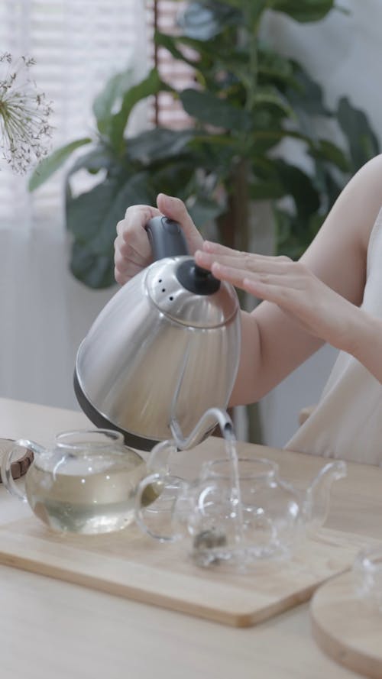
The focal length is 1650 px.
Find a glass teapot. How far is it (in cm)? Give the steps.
Pixel: (233, 507)
Edge pixels: (137, 506), (328, 509)
Span in the image = √((328 - 137)² + (509 - 506)²) = 191 px
Actual span ≈ 17.4 cm
Distance from the camera = focal length · actual span / span in the image = 1650 · 17.4 / 191 = 150.3 cm
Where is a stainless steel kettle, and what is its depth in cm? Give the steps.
Pixel: (161, 347)
Edge pixels: (131, 444), (177, 224)
Span in the image = √((177 - 131)² + (444 - 224)²) = 225 px
Actual span ≈ 21.6 cm
Distance from the camera = focal length · actual span / span in the image = 1650 · 21.6 / 225 = 158.4 cm
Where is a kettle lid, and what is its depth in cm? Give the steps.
Pixel: (189, 293)
Edge pixels: (147, 271), (234, 315)
Span in the image = √((234 - 147)² + (315 - 271)²) = 97 px
Actual span ≈ 9.2 cm
Distance from the camera = focal length · actual span / span in the image = 1650 · 9.2 / 97 = 156.5 cm
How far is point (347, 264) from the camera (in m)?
2.195
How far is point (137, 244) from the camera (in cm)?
183.3
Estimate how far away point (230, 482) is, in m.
1.502
